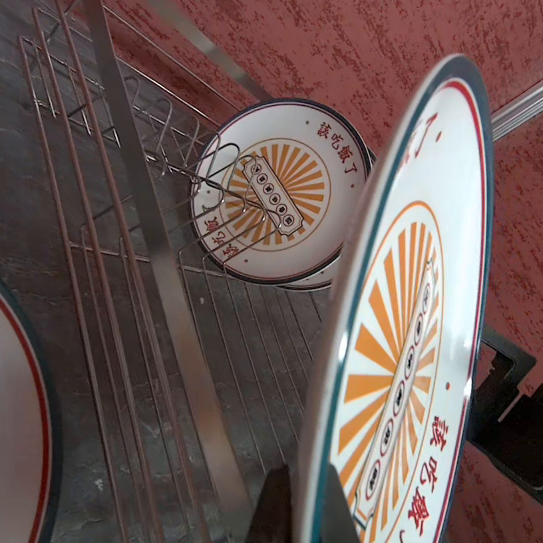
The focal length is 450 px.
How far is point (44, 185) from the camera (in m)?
0.319
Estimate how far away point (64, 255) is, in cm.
30.3
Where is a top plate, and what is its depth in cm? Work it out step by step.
Location: (285, 164)
Opposite edges: (240, 277), (312, 102)
Size in pixels = sqrt((312 - 240)**2 + (277 - 102)**2) = 189 px
True size ~ 17.8 cm
Depth = focal length * true size / size in pixels = 450 * 17.8 / 189 = 42.4 cm
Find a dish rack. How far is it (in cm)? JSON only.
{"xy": [196, 341], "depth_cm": 19.3}
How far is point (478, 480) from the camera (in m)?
0.708
